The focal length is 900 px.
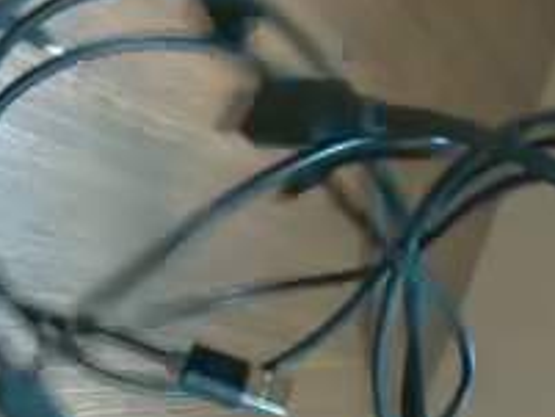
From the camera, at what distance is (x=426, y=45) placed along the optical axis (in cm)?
66.1

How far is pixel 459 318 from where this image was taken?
0.92 m

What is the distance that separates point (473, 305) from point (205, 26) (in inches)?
24.10

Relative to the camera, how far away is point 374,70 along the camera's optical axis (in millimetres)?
603

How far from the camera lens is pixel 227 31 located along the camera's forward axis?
0.45 m

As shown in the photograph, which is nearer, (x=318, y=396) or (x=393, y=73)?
(x=393, y=73)

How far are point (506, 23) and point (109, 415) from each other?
510 mm

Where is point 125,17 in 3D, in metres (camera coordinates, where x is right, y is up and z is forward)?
(-0.063, 0.079, 0.390)

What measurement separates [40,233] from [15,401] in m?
0.08

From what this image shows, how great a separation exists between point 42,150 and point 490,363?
2.247ft

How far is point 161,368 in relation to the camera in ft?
1.64

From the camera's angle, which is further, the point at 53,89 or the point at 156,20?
the point at 156,20

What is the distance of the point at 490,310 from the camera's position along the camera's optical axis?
0.95m

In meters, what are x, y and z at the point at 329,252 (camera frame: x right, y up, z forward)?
(0.038, -0.032, 0.638)

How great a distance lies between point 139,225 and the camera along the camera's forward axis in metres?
0.44

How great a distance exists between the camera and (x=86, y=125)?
39.1cm

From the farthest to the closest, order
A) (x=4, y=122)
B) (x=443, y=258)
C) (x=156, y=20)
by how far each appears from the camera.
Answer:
(x=443, y=258) → (x=156, y=20) → (x=4, y=122)

